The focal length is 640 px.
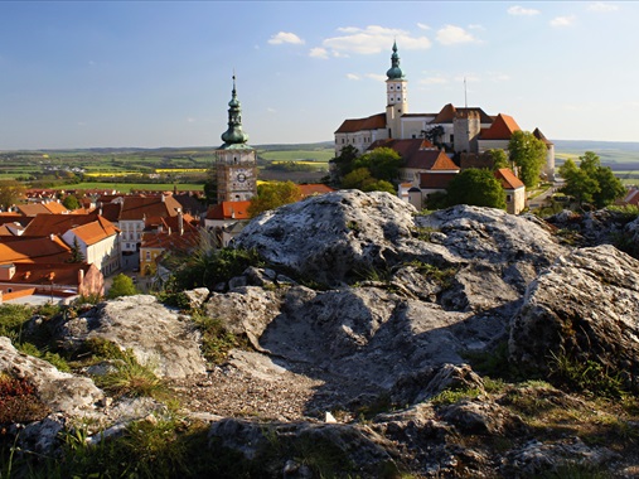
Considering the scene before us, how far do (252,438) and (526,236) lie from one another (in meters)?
6.94

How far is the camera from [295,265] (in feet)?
32.1

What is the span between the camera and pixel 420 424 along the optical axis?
4874 millimetres

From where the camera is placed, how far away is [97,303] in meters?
8.09

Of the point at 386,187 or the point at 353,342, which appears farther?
the point at 386,187

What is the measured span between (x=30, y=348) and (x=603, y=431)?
538cm

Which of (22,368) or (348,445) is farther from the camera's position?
(22,368)

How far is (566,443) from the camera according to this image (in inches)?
187

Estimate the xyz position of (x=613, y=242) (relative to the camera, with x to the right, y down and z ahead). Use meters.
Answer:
(4.64, 0.05, 10.22)

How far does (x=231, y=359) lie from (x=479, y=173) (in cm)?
5265

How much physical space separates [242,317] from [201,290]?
2.62 feet

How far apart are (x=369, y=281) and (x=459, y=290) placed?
4.05ft

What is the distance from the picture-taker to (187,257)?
423 inches

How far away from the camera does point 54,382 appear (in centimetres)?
542

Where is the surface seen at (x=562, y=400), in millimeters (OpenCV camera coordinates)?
(2092, 1382, 5554)

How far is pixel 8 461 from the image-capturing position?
466 centimetres

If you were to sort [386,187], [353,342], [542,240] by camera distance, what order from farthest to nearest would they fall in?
1. [386,187]
2. [542,240]
3. [353,342]

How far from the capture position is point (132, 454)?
451cm

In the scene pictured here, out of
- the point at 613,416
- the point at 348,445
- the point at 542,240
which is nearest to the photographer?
the point at 348,445

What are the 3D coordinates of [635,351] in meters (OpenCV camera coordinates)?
(3.05, 1.08, 6.24)

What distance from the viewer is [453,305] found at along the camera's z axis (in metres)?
8.70

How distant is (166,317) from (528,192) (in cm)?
7590

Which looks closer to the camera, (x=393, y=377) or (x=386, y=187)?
(x=393, y=377)
